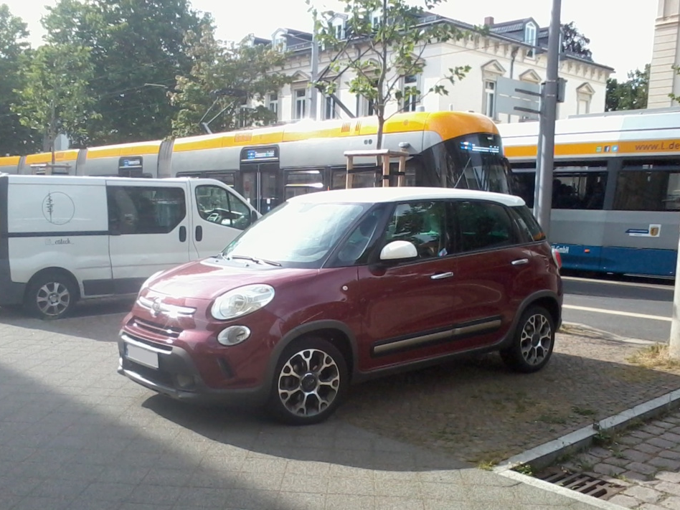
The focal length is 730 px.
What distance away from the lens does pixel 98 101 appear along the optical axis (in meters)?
36.1

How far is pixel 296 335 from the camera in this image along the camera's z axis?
524 centimetres

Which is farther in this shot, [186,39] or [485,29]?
[186,39]

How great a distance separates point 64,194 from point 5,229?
2.85 ft

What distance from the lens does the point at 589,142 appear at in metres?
15.3

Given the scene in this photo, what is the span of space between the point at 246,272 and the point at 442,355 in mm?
1844

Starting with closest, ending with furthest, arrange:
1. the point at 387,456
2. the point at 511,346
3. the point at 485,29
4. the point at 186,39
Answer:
the point at 387,456
the point at 511,346
the point at 485,29
the point at 186,39

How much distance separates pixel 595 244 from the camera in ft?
49.6

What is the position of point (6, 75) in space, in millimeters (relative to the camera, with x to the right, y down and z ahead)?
(-18043, -9711, 39510)

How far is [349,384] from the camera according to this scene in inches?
223

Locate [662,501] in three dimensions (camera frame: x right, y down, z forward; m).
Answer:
(1.89, 1.44, 4.31)

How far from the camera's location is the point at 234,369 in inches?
200

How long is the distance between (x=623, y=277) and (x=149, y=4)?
1176 inches

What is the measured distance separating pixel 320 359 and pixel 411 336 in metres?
0.88

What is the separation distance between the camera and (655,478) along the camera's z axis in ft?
15.2

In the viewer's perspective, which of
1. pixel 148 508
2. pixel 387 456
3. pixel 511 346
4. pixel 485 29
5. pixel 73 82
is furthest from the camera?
pixel 73 82

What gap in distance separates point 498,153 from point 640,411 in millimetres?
8047

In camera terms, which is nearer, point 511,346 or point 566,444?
point 566,444

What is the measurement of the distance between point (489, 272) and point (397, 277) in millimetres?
1116

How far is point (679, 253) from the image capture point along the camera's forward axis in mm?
7588

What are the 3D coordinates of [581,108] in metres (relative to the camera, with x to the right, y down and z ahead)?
(12.76, -7.74, 38.93)

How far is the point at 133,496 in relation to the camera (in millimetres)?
4158
